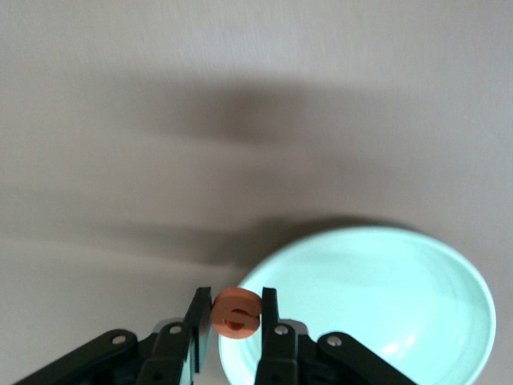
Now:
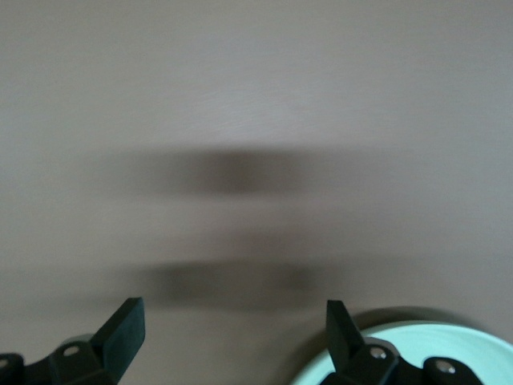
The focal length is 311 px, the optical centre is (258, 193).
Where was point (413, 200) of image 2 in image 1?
[415, 104]
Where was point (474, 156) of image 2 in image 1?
[493, 66]
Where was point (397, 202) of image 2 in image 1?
[399, 104]
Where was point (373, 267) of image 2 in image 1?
[358, 170]
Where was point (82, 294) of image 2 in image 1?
[54, 149]
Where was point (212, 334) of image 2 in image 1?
[185, 211]
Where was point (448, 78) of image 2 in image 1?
out of view
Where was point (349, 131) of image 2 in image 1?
[365, 11]
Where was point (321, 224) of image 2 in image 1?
[314, 114]
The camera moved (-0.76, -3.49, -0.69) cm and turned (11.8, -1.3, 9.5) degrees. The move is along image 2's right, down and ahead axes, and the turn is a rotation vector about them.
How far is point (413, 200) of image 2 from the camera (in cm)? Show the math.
Match in image 1: (415, 104)
Lens distortion: small
With the camera's turn undone = (415, 104) rotated by (-11.8, 1.3, -9.5) degrees = (406, 145)
Disparity in y = 145 - 200 = -55 px
Pixels from centre = 145 - 193 = -48 px
Depth = (focal length * move down - pixels from centre * move ahead) / disparity = (311 * (-3.49) - (-48) * (-0.69)) / (-55) = (-1085.39 - 33.12) / (-55) = -1118.51 / (-55) = 20.3 cm
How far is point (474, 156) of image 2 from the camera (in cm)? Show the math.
Match in image 1: (493, 66)
Lens distortion: small
With the camera's turn undone = (493, 66) rotated by (-11.8, 1.3, -9.5) degrees = (469, 100)
Disparity in y = 100 - 156 = -56 px
Pixels from centre = 100 - 193 = -93 px
Depth = (focal length * move down - pixels from centre * move ahead) / disparity = (311 * (-3.49) - (-93) * (-0.69)) / (-56) = (-1085.39 - 64.17) / (-56) = -1149.56 / (-56) = 20.5 cm
